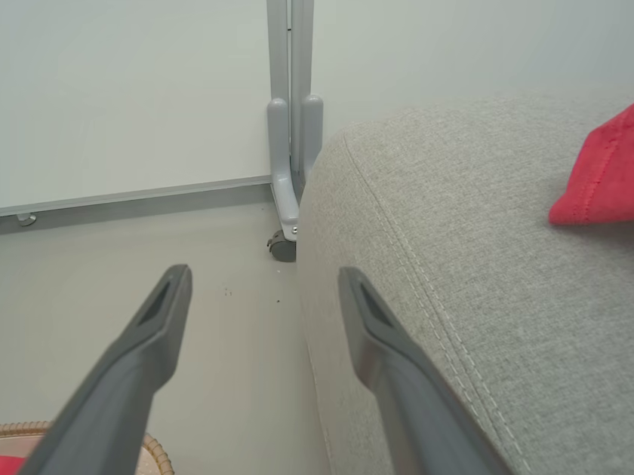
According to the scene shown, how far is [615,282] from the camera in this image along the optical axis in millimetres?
190

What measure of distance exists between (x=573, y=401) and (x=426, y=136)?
0.21 meters

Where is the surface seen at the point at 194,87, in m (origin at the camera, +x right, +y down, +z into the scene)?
(-0.217, -0.269, 0.637)

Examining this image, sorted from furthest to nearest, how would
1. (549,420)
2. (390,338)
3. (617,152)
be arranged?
(617,152)
(549,420)
(390,338)

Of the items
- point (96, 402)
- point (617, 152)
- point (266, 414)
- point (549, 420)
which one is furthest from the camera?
point (266, 414)

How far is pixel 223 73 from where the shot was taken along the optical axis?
638 millimetres

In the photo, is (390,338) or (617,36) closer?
(390,338)

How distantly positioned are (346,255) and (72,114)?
60.6cm

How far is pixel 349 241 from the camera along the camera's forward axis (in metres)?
0.28

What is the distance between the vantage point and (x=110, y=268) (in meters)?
0.66

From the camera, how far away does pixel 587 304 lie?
0.603 feet

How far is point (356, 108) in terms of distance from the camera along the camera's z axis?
29.18 inches

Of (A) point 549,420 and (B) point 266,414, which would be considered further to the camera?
(B) point 266,414

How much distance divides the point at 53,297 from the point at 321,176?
0.56 m

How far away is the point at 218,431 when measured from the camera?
1.477 ft

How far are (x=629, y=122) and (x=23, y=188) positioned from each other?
86.8cm

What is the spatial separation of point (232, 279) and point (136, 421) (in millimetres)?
599

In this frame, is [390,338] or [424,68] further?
[424,68]

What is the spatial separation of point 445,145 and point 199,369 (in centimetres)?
42.9

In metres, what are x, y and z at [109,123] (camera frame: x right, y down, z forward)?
(-0.379, -0.213, 0.631)

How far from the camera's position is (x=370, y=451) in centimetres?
21.3

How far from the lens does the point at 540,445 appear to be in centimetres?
15.2

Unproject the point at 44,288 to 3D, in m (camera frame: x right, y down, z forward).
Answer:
(-0.506, 0.095, 0.611)
